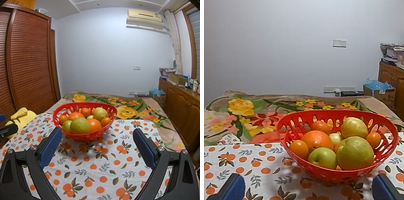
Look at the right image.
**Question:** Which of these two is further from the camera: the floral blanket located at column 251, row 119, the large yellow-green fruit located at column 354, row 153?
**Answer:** The floral blanket.

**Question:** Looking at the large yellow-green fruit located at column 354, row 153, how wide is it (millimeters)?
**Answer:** Looks like 63 millimeters.

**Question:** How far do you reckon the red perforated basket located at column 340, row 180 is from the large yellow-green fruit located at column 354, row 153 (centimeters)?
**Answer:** Roughly 6.1 centimeters.

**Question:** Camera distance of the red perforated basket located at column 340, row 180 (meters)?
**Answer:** Depth: 0.310 meters.

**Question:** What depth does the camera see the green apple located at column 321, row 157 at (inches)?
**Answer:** The camera is 12.0 inches from the green apple located at column 321, row 157.

